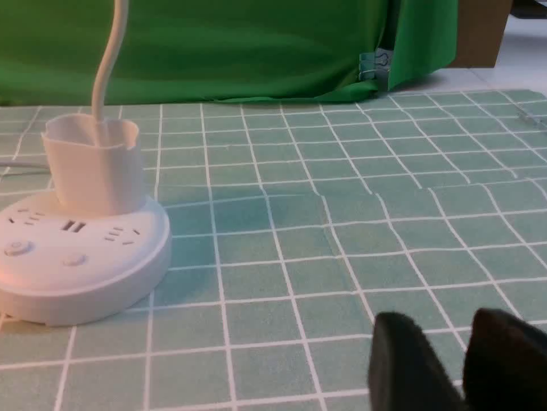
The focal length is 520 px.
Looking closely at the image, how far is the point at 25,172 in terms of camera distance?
0.473 m

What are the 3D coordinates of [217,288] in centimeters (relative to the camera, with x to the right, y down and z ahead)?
(-3.9, 5.8, 35.6)

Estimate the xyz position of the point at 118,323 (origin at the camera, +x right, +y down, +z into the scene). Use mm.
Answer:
(-99, 76, 324)

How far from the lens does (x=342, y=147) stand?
541 millimetres

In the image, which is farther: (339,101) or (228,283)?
(339,101)

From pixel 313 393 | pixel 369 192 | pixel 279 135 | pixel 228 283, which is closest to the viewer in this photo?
pixel 313 393

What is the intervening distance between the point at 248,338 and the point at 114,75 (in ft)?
1.334

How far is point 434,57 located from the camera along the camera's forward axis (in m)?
0.671

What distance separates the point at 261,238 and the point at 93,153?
142mm

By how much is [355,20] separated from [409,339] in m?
0.569

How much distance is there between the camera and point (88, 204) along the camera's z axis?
14.55 inches

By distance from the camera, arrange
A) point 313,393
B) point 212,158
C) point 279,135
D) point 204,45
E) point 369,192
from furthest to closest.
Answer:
1. point 204,45
2. point 279,135
3. point 212,158
4. point 369,192
5. point 313,393

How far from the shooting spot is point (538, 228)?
0.434m

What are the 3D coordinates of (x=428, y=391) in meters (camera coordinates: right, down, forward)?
(0.025, 0.031, 0.087)

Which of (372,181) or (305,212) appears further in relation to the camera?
(372,181)

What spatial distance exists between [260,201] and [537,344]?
1.157ft

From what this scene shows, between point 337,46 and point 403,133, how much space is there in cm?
13.9

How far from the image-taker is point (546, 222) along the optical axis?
0.441 m

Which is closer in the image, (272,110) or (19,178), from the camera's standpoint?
(19,178)

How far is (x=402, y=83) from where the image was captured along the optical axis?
698mm

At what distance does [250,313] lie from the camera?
33.9cm

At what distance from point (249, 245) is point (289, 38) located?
31.1 centimetres

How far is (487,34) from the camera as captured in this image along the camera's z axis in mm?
723
